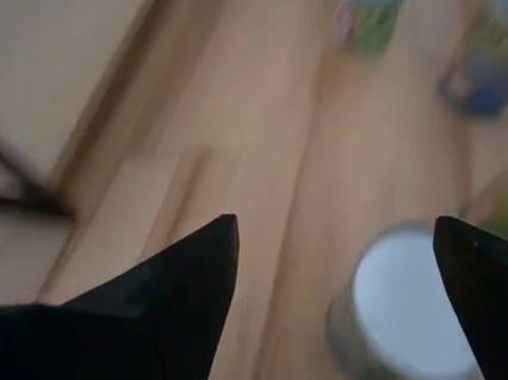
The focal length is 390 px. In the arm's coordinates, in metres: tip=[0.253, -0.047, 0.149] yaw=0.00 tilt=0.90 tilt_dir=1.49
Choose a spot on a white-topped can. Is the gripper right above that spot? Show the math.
White-topped can: pixel (408, 307)
Where the gripper would land: (299, 330)
Error right in the picture ~ 0.041 m
Error up in the picture ~ -0.005 m, ignoring height (the point only appears above the landing spot because of the viewpoint)
Picture right, in the arm's axes = (cos(yaw), sin(yaw)) = (cos(0.00), sin(0.00)) = (1.000, 0.000)
Picture up, in the arm's axes = (-sin(yaw), cos(yaw)) = (0.000, 1.000)
Move = error right * picture right + error up * picture up = 0.041 * (1.000, 0.000) + (-0.005) * (0.000, 1.000) = (0.041, -0.005) m
New position = tip + move = (0.253, -0.047) + (0.041, -0.005) = (0.294, -0.052) m
Distance to move = sqrt(0.041**2 + (-0.005)**2) = 0.041 m
Lined up (within 0.02 m)? 0.041 >= 0.02, so no
